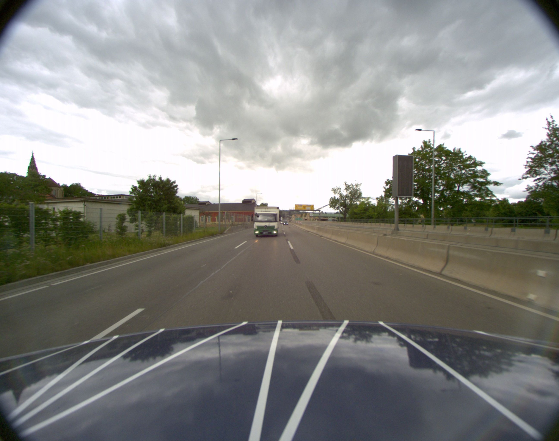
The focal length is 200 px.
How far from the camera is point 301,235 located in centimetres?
2055

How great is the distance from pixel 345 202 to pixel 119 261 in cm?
7255

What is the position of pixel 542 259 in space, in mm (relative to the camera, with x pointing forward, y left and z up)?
(3520, -4704, -659)

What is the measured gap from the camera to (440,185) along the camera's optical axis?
1185 inches

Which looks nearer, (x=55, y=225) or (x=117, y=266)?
(x=117, y=266)

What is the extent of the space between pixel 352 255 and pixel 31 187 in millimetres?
26771

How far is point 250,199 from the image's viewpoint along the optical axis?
76708mm

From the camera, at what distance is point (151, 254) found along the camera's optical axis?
9929mm

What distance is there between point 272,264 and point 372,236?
492 centimetres

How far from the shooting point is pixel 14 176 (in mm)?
16002

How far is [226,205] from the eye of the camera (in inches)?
3106

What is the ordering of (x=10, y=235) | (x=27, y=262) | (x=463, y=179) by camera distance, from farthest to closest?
(x=463, y=179) → (x=10, y=235) → (x=27, y=262)

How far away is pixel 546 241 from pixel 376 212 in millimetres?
32647

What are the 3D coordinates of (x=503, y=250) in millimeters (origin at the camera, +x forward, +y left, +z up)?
(4141, -4704, -586)

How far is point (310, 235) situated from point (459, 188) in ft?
72.3

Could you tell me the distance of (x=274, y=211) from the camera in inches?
799

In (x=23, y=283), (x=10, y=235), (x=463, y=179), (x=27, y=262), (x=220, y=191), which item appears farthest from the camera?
(x=463, y=179)

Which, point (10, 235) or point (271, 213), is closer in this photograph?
point (10, 235)

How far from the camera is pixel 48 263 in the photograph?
600cm

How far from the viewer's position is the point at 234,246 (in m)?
13.3

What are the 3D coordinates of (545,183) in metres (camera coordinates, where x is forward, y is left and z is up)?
(16.81, -22.67, 3.33)

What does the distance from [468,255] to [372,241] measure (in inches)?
176

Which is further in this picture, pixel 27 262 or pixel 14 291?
pixel 27 262
